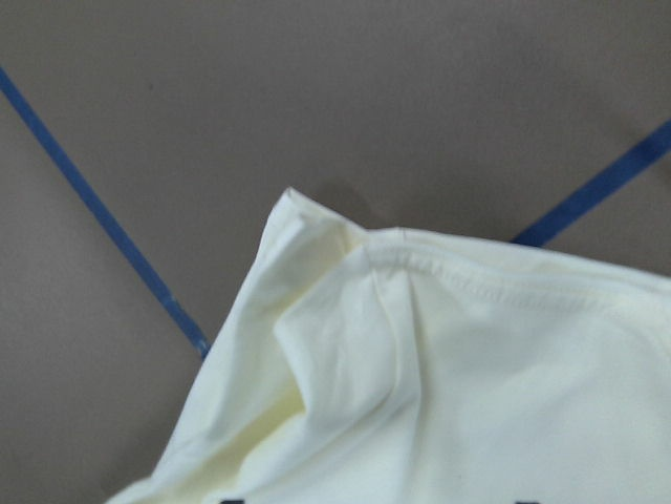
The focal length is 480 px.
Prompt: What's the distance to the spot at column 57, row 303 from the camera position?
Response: Approx. 297 millimeters

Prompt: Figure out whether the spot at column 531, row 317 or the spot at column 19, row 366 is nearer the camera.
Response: The spot at column 531, row 317

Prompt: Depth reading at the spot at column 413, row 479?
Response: Approx. 211 millimeters

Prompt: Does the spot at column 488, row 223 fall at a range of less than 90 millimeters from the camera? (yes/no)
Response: No

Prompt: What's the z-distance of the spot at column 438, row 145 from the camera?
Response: Approx. 216 millimeters

